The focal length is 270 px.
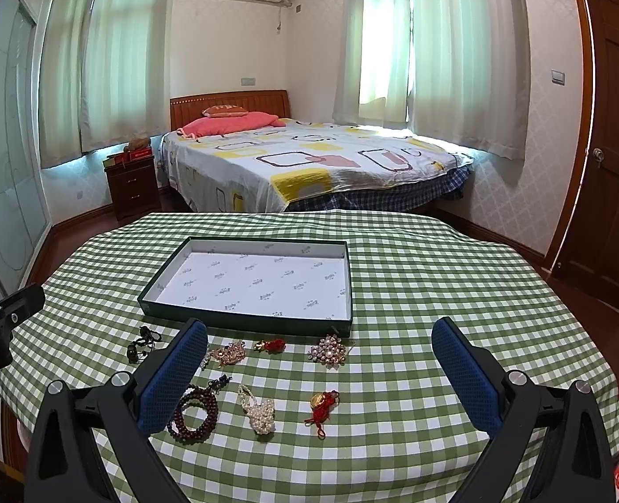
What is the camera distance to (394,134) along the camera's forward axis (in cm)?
185.3

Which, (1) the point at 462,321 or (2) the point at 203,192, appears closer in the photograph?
(1) the point at 462,321

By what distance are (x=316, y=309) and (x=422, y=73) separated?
1.853 meters

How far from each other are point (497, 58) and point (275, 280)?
177.0cm

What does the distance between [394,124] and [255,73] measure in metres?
1.745

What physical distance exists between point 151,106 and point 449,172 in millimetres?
2490

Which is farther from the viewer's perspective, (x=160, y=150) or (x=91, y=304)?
(x=160, y=150)

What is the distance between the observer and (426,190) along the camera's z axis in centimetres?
130.1

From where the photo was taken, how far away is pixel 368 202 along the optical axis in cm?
104.6

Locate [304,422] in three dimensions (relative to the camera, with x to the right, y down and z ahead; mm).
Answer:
(-7, 185, 252)

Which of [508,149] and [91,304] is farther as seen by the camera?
[508,149]

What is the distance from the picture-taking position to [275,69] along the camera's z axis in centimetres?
261.1

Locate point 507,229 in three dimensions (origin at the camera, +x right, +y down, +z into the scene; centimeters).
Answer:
(132.2, -13.7, 146.8)

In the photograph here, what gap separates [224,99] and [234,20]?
96.2 cm

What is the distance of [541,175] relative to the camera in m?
1.159

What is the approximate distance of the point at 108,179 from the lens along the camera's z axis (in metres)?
1.746

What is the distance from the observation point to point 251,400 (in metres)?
0.275

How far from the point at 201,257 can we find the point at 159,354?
1.592 feet

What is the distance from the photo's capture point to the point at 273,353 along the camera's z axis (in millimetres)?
338

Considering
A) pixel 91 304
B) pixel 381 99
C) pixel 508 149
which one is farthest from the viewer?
pixel 381 99

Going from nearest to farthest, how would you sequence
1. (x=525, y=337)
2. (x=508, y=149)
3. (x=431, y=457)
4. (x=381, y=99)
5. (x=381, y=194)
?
(x=431, y=457) < (x=525, y=337) < (x=381, y=194) < (x=508, y=149) < (x=381, y=99)

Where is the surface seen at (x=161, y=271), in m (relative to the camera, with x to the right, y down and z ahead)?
(-0.268, 0.037, 0.440)

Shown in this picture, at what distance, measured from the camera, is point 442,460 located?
194 millimetres
